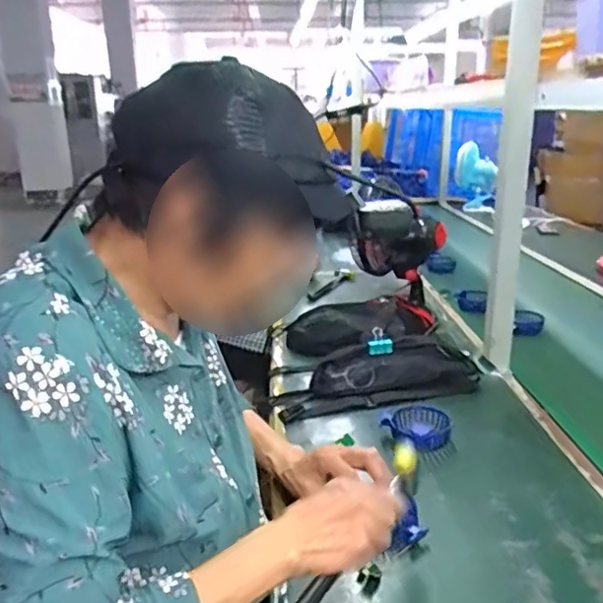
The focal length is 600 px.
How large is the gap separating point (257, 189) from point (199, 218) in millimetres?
56

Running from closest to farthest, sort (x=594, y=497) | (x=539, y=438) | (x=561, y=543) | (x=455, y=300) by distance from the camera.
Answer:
(x=561, y=543), (x=594, y=497), (x=539, y=438), (x=455, y=300)

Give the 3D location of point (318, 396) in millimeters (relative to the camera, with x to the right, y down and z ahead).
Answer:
(30, 163, 1024)

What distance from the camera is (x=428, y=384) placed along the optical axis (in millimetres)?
1033

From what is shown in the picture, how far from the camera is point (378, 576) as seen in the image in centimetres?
64.7

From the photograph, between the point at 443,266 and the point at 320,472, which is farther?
the point at 443,266

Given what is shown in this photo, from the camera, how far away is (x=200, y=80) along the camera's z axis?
531mm

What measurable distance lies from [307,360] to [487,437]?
0.414 metres

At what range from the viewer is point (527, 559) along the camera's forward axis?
26.28 inches

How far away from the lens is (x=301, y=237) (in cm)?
57.4

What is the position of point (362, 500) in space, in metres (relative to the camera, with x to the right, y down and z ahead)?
(0.059, 0.193, 0.581)

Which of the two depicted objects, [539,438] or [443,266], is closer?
[539,438]

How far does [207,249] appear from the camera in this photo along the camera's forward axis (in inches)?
21.13

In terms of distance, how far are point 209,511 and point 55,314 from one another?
0.830 ft

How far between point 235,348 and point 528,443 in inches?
34.18

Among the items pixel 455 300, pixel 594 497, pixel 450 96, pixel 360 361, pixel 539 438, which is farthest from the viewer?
pixel 450 96

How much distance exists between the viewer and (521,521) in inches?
28.70

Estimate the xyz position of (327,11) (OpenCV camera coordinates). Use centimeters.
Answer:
(9.6, -106.6, 219.8)

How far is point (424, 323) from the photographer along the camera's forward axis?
49.60 inches

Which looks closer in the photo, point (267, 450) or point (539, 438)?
point (267, 450)

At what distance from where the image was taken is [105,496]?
492mm

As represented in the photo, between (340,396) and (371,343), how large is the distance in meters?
0.113

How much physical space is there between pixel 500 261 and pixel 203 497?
681mm
